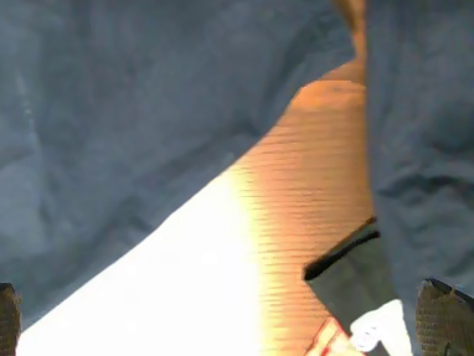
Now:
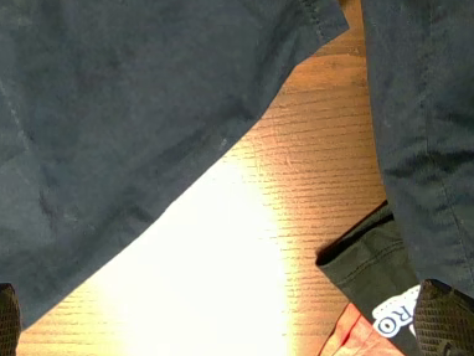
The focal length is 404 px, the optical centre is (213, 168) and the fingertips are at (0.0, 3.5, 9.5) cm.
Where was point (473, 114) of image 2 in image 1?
[454, 144]
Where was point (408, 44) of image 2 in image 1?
[407, 76]
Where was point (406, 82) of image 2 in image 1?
[402, 111]
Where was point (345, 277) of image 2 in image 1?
[330, 291]
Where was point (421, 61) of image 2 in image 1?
[415, 93]
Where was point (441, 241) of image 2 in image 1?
[420, 258]
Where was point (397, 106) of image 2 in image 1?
[393, 132]
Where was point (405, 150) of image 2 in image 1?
[395, 173]
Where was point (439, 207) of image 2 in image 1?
[421, 227]
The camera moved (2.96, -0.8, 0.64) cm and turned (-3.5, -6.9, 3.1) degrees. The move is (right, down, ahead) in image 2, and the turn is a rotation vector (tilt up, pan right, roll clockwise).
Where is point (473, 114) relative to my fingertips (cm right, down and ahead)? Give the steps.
Same point in image 1: (454, 144)
Lens distortion: small
Corrected for the turn = (454, 144) rotated by (3.5, 6.9, -3.1) degrees = (525, 100)
Shift in x = 525 - 473 = 52 px
Pixels from centre = 525 - 213 = 312 px
Depth = (focal length * move right - pixels from centre * move ahead) / shift = (404 * 2.96 - 312 * 0.64) / 52 = (1195.84 - 199.68) / 52 = 996.16 / 52 = 19.2 cm
Right of the camera = (x - centre x) * depth / focal length = (473 - 213) * 19.2 / 404 = 12.4 cm
Down from the camera = (y - centre y) * depth / focal length = (114 - 168) * 19.2 / 404 = -2.6 cm
Offset = (right, down, depth) - fingertips = (12.4, -2.6, 19.2) - (0.0, 3.5, 9.5) = (12.4, -6.1, 9.7) cm
Would closing now pinch that exact spot? no
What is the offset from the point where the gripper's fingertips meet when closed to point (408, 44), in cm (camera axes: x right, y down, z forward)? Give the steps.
Same point in image 1: (407, 76)
Lens distortion: small
Corrected for the turn = (407, 76) rotated by (3.5, 6.9, -3.1) degrees = (468, 29)
Shift in x = 468 - 408 = 60 px
Pixels from centre = 468 - 213 = 255 px
Depth = (focal length * move right - pixels from centre * move ahead) / shift = (404 * 2.96 - 255 * 0.64) / 60 = (1195.84 - 163.2) / 60 = 1032.64 / 60 = 17.2 cm
Right of the camera = (x - centre x) * depth / focal length = (408 - 213) * 17.2 / 404 = 8.3 cm
Down from the camera = (y - centre y) * depth / focal length = (44 - 168) * 17.2 / 404 = -5.3 cm
Offset = (right, down, depth) - fingertips = (8.3, -5.3, 17.2) - (0.0, 3.5, 9.5) = (8.3, -8.8, 7.7) cm
Would closing now pinch that exact spot? no
